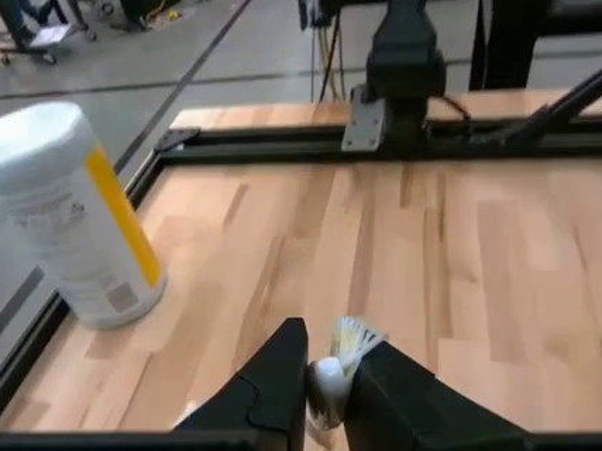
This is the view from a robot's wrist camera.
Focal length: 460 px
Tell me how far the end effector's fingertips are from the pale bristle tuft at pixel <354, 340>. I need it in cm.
1.8 cm
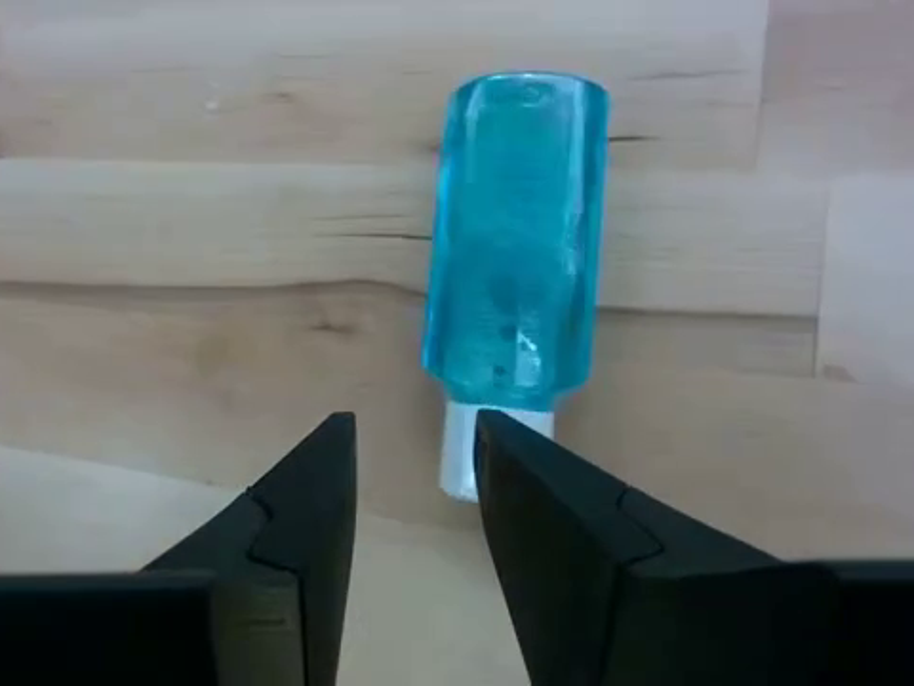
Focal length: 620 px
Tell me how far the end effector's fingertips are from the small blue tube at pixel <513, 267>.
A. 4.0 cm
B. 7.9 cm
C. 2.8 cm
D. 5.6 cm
A.
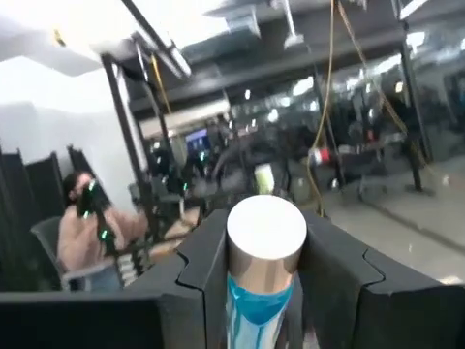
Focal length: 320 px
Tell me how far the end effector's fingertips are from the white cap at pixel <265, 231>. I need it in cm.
1.0 cm
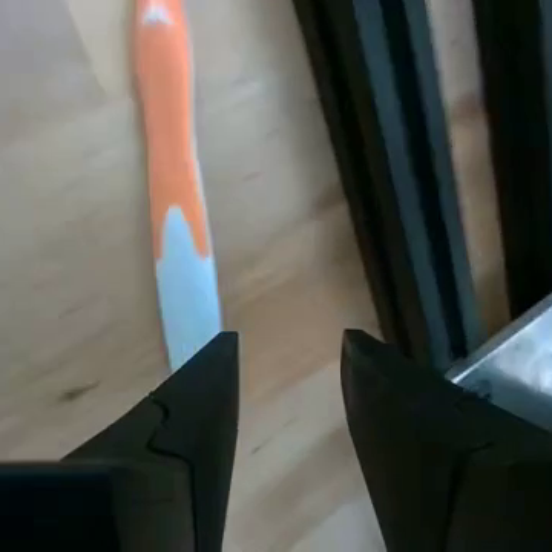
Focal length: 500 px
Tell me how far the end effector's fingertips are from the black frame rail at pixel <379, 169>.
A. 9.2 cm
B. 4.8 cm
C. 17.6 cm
B.
